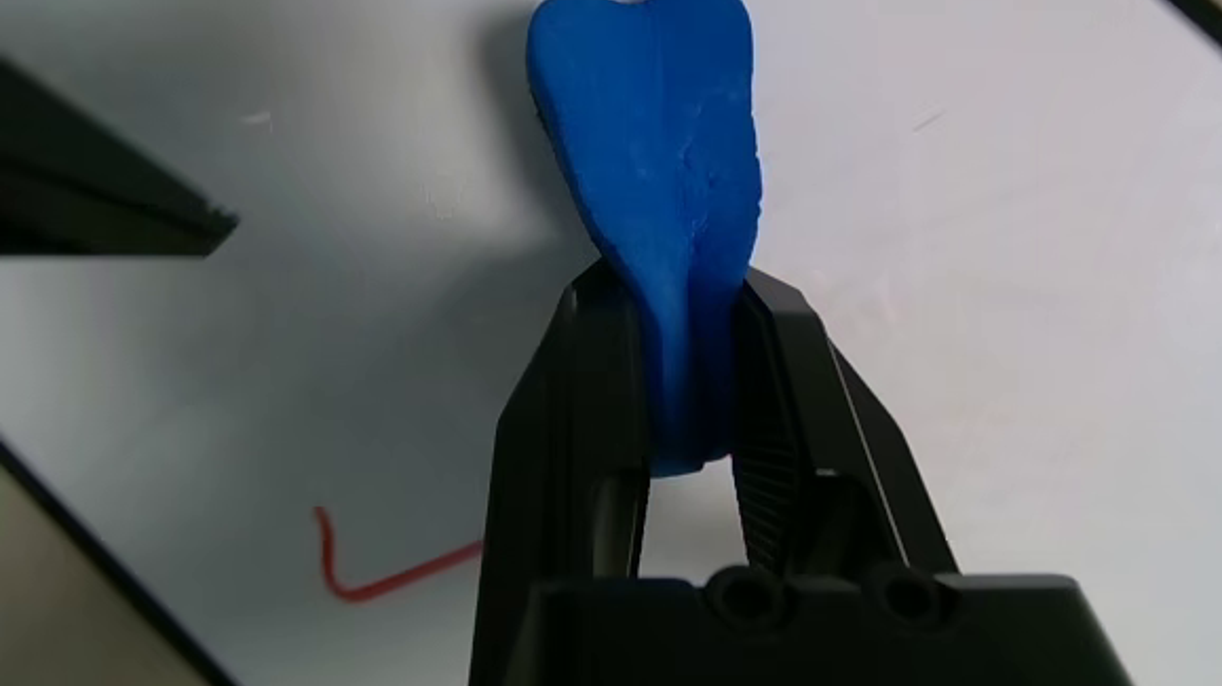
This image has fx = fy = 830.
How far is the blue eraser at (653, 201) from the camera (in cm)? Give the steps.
Actual span: about 7.6 cm
Opposite edges: (635, 3), (678, 473)
Span in pixels = sqrt((678 - 635)^2 + (473 - 3)^2) = 472 px
Distance from the camera = focal length * actual span / span in pixels = 830 * 7.6 / 472 = 13.4 cm
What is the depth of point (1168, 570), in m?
0.179
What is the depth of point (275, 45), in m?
0.170
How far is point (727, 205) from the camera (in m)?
0.131
